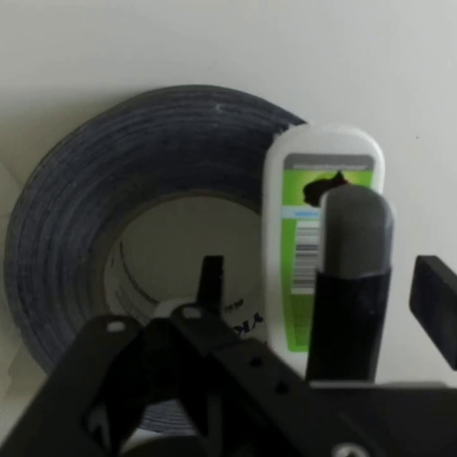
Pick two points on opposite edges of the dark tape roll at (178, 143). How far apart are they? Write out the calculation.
Physical size: about 12.4 cm
Edges: (6, 293), (260, 98)
Size in the image = sqrt((260 - 6)^2 + (293 - 98)^2) = 320 px
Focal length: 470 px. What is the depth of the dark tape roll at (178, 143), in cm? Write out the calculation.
Depth = focal length * physical size / size in the image = 470 * 12.4 / 320 = 18.2 cm
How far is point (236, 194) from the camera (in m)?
0.176
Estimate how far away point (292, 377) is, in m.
0.090
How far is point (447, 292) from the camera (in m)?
0.138
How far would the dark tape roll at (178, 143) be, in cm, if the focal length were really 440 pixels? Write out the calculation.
Depth = focal length * physical size / size in the image = 440 * 12.4 / 320 = 17.1 cm
